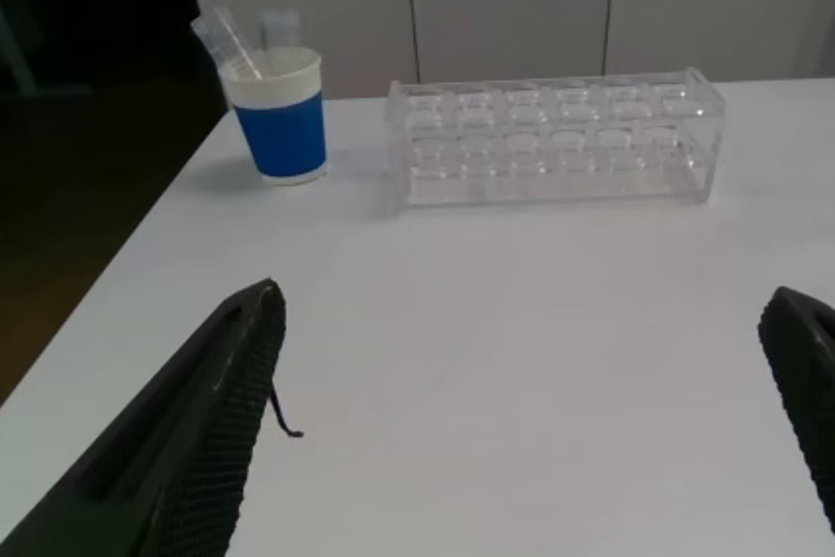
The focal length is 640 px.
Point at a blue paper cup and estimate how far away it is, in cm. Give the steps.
Position in the image: (275, 102)
Endpoints: (270, 50), (278, 183)
Span in pixels = √((278 - 270)² + (183 - 50)²) = 133 px
Real span ≈ 10.5 cm
Depth = focal length × real span / span in pixels = 640 × 10.5 / 133 = 50.5 cm
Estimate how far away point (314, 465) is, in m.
0.307
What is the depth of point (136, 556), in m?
0.068
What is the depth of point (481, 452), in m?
0.309
